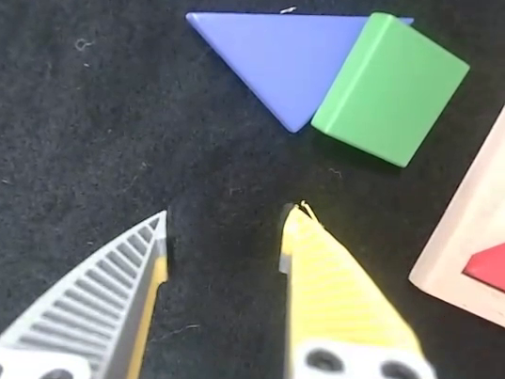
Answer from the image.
Question: If the green square were packed so it is in the same image column as the purple triangle, would that mean pushing it right?
Answer: no

Question: If columns are counted from the image's right edge, is the purple triangle's column number minus the green square's positive or negative?
Answer: positive

